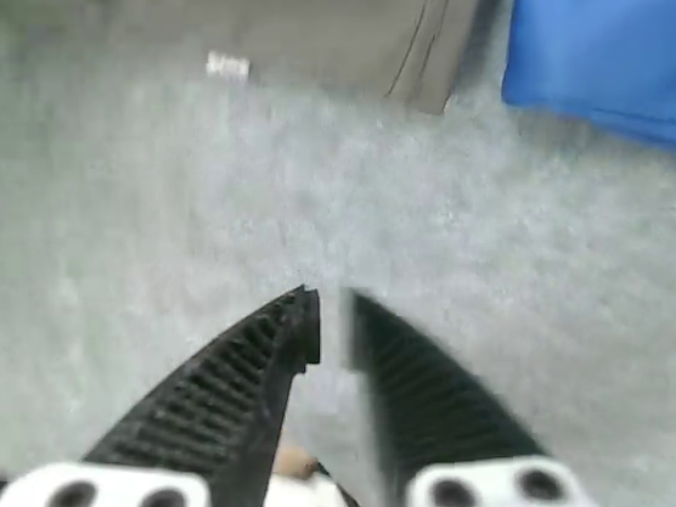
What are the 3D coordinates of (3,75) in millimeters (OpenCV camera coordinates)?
(-118, -63, 196)

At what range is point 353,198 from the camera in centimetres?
20.8

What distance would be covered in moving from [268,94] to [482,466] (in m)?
0.151

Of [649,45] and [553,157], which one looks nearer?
[649,45]

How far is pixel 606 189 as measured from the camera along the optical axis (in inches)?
7.99

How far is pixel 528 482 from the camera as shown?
0.260 ft

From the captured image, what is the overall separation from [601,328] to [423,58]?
131 millimetres

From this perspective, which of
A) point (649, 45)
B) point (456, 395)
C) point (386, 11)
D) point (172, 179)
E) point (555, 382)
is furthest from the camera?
point (555, 382)

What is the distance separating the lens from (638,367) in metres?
0.234

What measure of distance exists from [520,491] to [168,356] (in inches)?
7.48

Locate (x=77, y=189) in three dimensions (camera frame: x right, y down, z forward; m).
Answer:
(-0.099, -0.025, 0.212)

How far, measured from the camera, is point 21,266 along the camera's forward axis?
22.5 cm

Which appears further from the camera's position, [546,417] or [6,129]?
[546,417]

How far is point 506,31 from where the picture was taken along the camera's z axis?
0.183 meters

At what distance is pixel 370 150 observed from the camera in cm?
20.1

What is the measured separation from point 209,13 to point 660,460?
0.877 feet

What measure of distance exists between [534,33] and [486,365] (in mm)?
134

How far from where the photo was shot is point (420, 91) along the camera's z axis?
0.192m

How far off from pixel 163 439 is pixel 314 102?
0.449ft

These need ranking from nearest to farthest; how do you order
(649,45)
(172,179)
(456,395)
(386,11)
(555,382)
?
(456,395)
(649,45)
(386,11)
(172,179)
(555,382)

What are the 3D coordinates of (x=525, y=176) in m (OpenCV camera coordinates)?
(0.070, -0.028, 0.203)

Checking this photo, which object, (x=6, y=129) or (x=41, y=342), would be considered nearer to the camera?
(x=6, y=129)

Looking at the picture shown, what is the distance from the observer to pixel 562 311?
0.224m
